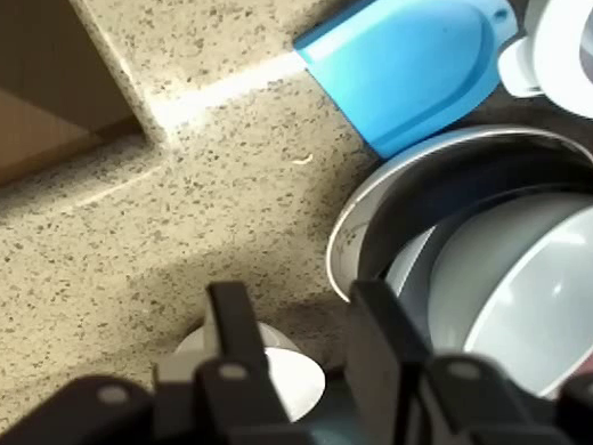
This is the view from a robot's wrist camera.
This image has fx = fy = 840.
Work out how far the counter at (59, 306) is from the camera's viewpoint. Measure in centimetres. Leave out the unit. 57.8
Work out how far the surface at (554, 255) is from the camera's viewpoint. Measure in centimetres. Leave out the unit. 52.6
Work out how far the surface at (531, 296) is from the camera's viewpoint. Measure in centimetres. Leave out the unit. 54.2
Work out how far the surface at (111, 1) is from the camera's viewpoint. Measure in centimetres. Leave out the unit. 41.6
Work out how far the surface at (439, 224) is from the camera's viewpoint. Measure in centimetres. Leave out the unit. 49.6
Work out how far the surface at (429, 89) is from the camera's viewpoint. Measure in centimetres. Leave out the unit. 49.7
